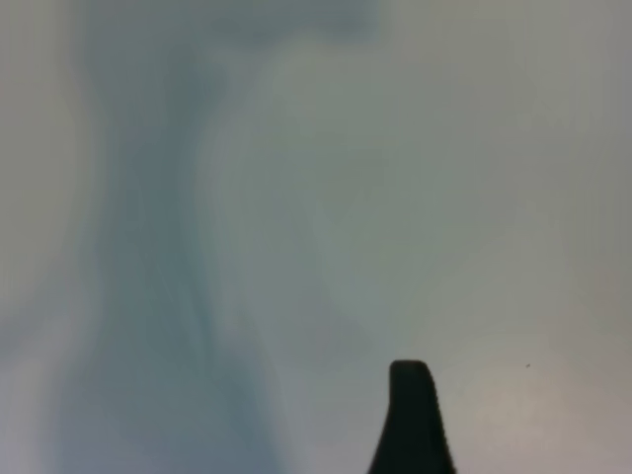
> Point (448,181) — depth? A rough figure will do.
~30 cm
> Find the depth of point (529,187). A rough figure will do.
~30 cm
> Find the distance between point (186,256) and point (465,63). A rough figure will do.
~20 cm
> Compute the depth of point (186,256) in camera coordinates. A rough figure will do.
~33 cm
